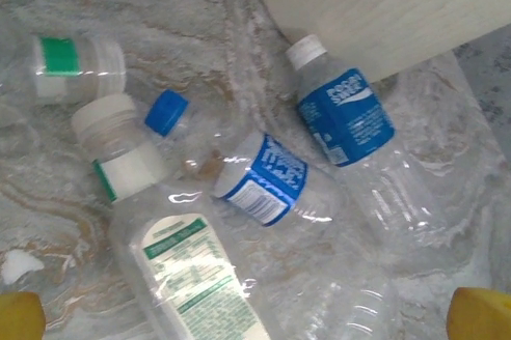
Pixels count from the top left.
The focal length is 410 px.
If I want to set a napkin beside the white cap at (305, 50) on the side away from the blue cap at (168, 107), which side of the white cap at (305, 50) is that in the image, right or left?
right
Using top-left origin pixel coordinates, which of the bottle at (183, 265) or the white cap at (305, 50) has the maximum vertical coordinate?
the bottle
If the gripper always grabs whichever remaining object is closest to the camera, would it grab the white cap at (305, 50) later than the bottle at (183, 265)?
yes
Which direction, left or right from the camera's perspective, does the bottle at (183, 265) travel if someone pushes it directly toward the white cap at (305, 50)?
right
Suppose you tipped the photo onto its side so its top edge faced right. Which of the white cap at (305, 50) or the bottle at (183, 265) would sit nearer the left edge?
the bottle
